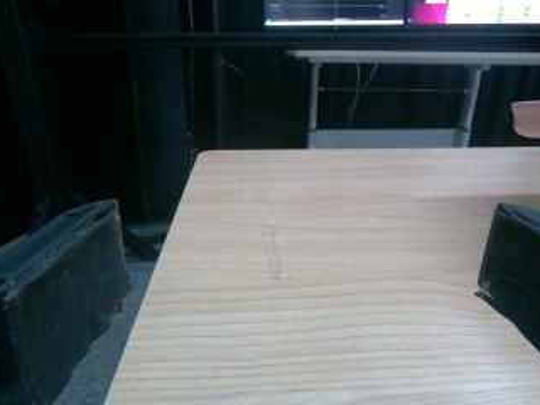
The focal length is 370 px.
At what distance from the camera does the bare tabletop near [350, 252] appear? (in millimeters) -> 278 millimeters
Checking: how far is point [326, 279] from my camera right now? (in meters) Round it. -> 0.25 meters
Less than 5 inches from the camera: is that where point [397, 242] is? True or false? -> False
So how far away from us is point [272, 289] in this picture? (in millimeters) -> 236 millimeters
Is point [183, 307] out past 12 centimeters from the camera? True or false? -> True
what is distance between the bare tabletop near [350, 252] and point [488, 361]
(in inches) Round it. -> 4 inches
